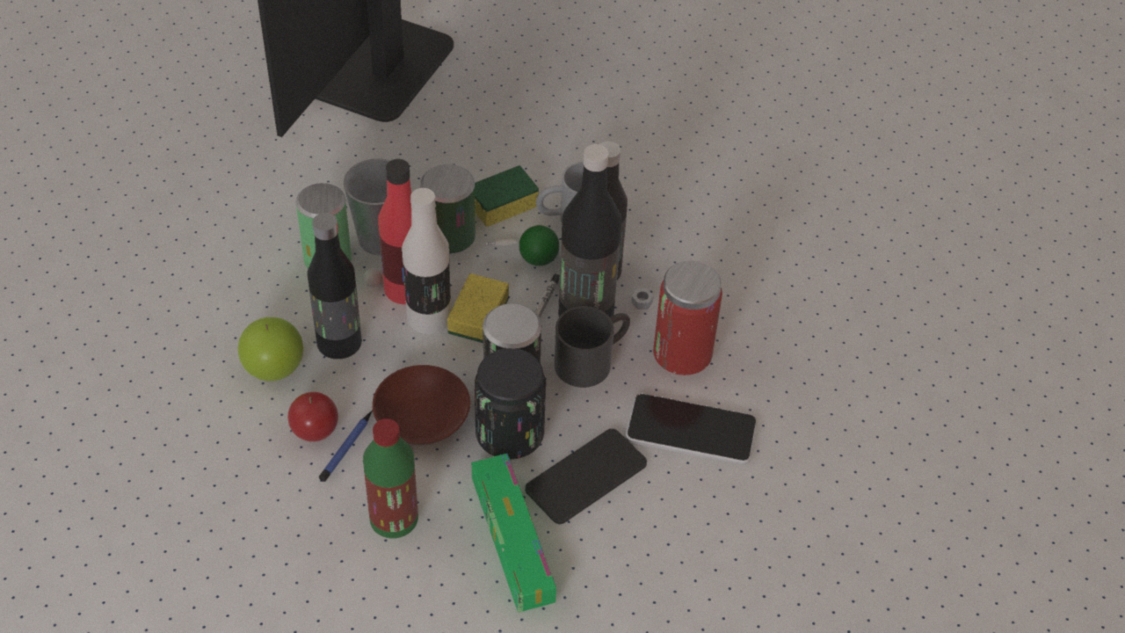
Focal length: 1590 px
Can you estimate how wide the jar near (510, 403) actually is?
0.09 m
What's the minimum gripper opening that fits around the sponge near (504, 195)?
0.06 m
What's the biggest dimension of the sponge near (504, 195)?
0.09 m
How wide must the gripper open to fit around the bottle near (333, 293)?
0.06 m
Which is the closer of the two, the jar near (510, 403) or the sponge near (504, 195)?
the jar
